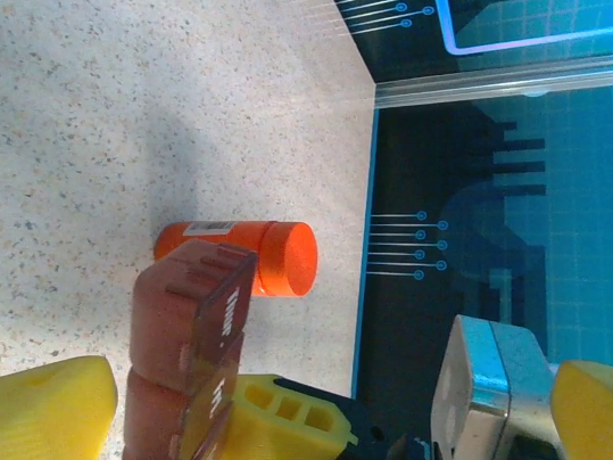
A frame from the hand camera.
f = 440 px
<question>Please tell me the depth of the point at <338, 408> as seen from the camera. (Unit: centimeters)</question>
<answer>Approx. 16.7 cm</answer>
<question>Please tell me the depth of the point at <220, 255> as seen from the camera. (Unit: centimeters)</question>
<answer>Approx. 12.7 cm</answer>
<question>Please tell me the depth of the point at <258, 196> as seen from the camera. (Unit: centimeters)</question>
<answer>Approx. 46.0 cm</answer>
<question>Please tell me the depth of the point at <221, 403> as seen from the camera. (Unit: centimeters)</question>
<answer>Approx. 14.0 cm</answer>
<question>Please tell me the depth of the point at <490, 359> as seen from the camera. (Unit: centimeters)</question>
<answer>Approx. 11.5 cm</answer>
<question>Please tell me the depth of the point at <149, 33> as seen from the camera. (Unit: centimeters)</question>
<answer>Approx. 32.1 cm</answer>
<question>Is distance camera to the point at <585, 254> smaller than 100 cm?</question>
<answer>Yes</answer>
